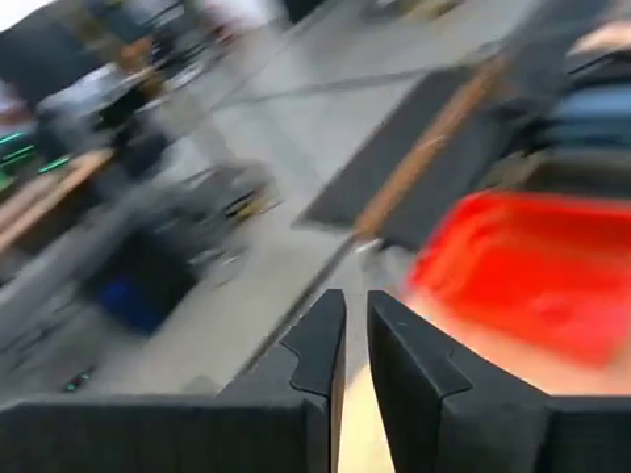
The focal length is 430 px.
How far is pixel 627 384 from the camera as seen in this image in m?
0.271

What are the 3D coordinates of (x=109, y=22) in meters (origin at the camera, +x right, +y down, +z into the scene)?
(-1.061, -1.101, 2.181)

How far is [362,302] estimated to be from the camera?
165.4cm

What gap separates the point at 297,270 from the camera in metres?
2.004

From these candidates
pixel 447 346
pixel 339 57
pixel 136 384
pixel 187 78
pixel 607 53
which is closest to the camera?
pixel 447 346

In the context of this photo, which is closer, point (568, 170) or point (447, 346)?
point (447, 346)

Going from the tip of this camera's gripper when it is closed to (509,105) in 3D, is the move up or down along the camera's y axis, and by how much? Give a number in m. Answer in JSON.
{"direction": "up", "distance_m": 0.195}

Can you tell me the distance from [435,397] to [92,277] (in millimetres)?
2235

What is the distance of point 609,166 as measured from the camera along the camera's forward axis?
1.326 feet

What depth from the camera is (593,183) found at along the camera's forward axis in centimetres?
40.3

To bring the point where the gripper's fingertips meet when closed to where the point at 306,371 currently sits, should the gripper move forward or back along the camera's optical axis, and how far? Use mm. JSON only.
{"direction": "back", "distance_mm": 44}

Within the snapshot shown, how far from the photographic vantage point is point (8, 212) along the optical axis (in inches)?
83.34

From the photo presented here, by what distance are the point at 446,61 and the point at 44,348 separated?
3.025 metres

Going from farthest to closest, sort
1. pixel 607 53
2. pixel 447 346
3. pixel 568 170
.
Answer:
pixel 607 53 → pixel 568 170 → pixel 447 346

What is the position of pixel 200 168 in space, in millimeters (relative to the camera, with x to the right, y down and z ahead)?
(-882, -518, 3266)

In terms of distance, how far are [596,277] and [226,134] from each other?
12.444 feet

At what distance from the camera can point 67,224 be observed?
8.217 ft

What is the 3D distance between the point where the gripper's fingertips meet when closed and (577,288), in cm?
29.1

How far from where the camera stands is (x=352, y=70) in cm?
348.0

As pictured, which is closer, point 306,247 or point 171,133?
point 306,247

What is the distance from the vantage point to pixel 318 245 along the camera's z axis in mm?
2065

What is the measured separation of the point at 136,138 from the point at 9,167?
28.97 inches

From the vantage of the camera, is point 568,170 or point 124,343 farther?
point 124,343

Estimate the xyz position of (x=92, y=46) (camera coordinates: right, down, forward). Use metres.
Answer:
(-1.150, -0.980, 2.182)

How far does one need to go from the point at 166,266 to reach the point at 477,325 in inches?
82.74

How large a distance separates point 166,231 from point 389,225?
1218 mm

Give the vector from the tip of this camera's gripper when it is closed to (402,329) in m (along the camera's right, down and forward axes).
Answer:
(0.007, -0.002, -0.027)
